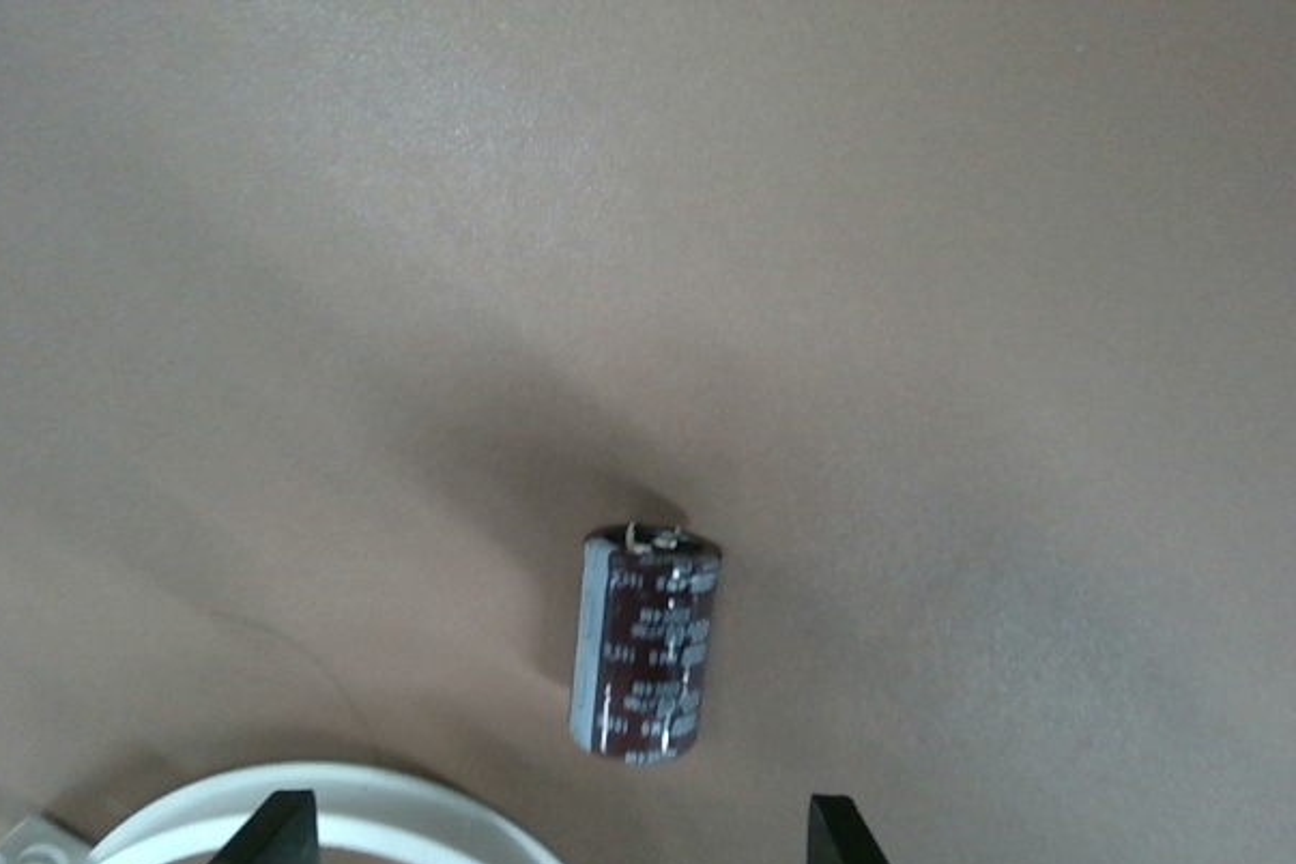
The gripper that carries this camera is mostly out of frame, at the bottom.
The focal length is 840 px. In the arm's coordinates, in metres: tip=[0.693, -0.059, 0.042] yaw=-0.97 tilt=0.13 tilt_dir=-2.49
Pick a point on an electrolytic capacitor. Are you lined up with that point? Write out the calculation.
Electrolytic capacitor: at (648, 641)
Spot straight below the gripper: (572, 733)
Gap right in the image ≈ 0.018 m
Gap up in the image ≈ 0.035 m
Image right, in the arm's axes = (cos(yaw), sin(yaw)) = (cos(-0.97), sin(-0.97)) = (0.565, -0.825)
Image up, in the arm's axes = (-sin(yaw), cos(yaw)) = (0.825, 0.565)
Move = gap right × image right + gap up × image up = 0.018 × (0.565, -0.825) + 0.035 × (0.825, 0.565) = (0.039, 0.005) m
New position = tip + move = (0.693, -0.059) + (0.039, 0.005) = (0.732, -0.054) m
Length of the move = √(0.039² + 0.005²) = 0.039 m
Lined up (within 0.02 m)? 0.039 ≥ 0.02, so no
